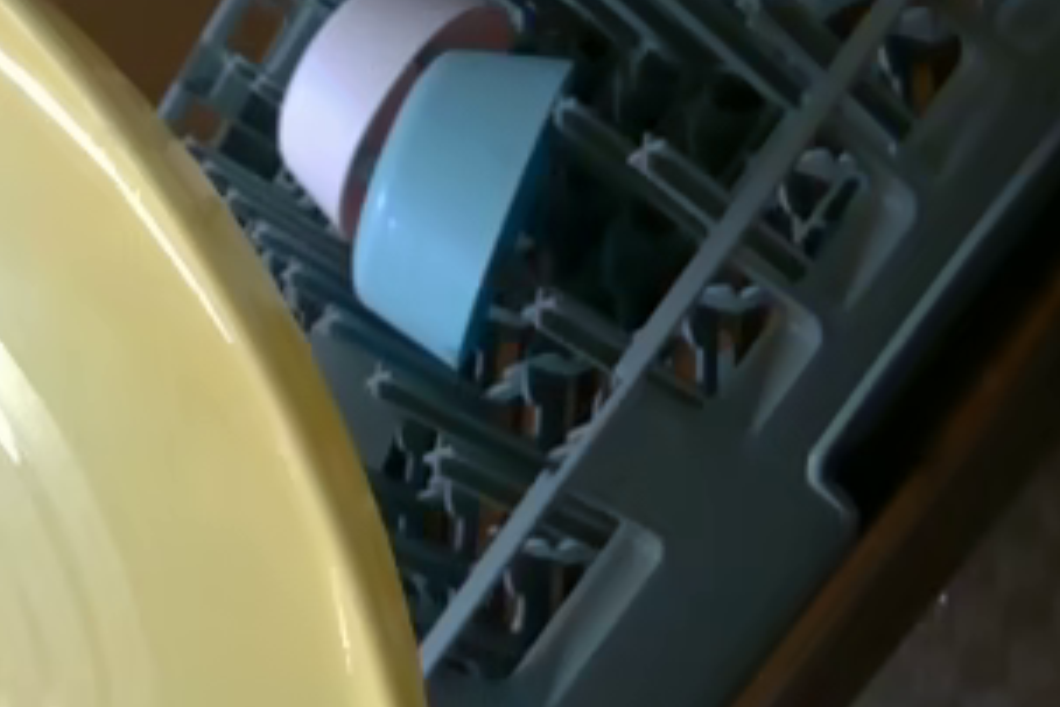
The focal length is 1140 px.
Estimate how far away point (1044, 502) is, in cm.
28.6
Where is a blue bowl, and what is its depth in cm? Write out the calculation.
Position in the image: (467, 148)
Endpoints: (395, 326), (507, 57)
Span in the image = √((507 - 395)² + (326 - 57)²) = 291 px
Real span ≈ 9.9 cm
Depth = focal length × real span / span in the image = 1140 × 9.9 / 291 = 38.8 cm
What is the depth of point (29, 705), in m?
0.126
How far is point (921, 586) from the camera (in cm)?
30.3
